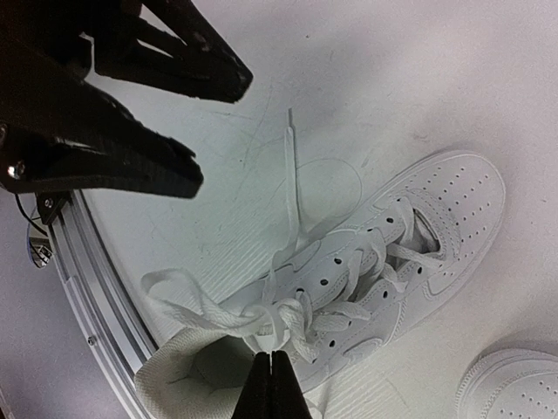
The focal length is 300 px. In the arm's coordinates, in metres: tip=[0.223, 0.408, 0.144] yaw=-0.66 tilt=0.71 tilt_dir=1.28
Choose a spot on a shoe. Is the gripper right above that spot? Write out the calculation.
Shoe: pixel (347, 296)
Going straight down, the gripper lands at: (302, 337)
Error right in the picture ~ 0.020 m
Error up in the picture ~ 0.017 m
Picture right, in the arm's axes = (cos(yaw), sin(yaw)) = (cos(-0.66), sin(-0.66)) = (0.790, -0.613)
Picture up, in the arm's axes = (-sin(yaw), cos(yaw)) = (0.613, 0.790)
Move = error right * picture right + error up * picture up = 0.020 * (0.790, -0.613) + 0.017 * (0.613, 0.790) = (0.026, 0.001) m
Goal = tip + move = (0.223, 0.408) + (0.026, 0.001) = (0.249, 0.409) m
Distance to move = sqrt(0.026**2 + 0.001**2) = 0.026 m
Lined up (within 0.02 m)? 0.026 >= 0.02, so no
